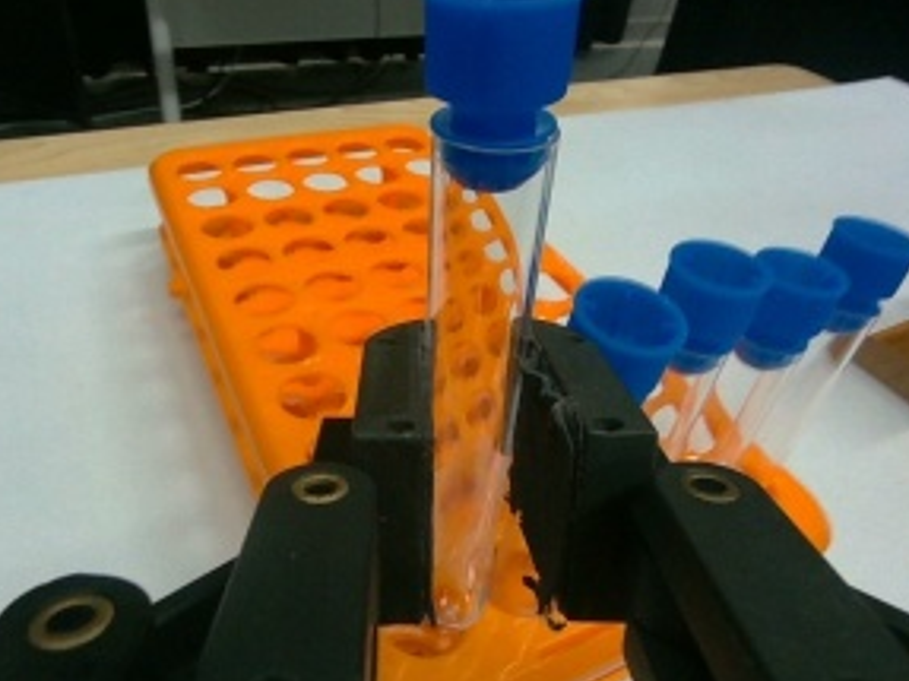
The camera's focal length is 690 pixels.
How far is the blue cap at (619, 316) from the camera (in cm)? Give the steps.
Actual size ≈ 1.4 cm
Edge pixels: (587, 284), (668, 365)
Size in pixels = √((668 − 587)² + (365 − 284)²) = 115 px
Depth = focal length × actual size ÷ size in pixels = 690 × 1.4 ÷ 115 = 8.4 cm
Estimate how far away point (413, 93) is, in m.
2.11
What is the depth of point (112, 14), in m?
1.87
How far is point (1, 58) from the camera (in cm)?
150.1
